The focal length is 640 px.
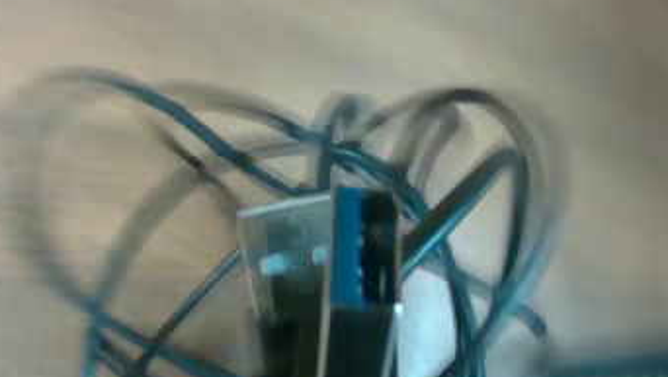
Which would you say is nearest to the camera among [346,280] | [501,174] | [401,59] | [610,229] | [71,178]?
[346,280]

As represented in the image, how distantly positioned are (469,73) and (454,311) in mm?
148

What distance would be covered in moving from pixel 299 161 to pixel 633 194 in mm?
320

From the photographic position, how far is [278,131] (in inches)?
12.09

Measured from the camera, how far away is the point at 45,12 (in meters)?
0.250

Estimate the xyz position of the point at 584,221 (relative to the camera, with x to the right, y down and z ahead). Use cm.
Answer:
(18.1, 2.4, 45.7)

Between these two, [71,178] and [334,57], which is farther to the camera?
[334,57]

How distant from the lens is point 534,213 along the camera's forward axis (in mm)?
421

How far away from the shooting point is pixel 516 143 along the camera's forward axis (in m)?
0.420

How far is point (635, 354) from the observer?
0.671ft

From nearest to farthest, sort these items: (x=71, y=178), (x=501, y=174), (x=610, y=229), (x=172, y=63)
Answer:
(x=71, y=178) < (x=172, y=63) < (x=501, y=174) < (x=610, y=229)

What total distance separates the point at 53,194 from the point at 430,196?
20.4 cm

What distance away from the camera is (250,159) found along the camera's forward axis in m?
0.296

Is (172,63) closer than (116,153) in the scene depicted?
No

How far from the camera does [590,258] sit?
45.7 cm

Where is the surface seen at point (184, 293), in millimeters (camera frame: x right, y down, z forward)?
(-63, 45, 267)

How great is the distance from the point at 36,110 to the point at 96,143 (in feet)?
0.082

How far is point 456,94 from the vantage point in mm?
390

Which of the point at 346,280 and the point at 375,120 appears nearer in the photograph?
the point at 346,280

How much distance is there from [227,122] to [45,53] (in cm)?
8.0

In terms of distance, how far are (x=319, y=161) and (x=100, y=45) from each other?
4.51 inches

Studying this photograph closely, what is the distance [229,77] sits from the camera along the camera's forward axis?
0.969ft

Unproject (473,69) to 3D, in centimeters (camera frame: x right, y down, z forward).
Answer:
(8.8, -7.4, 40.3)
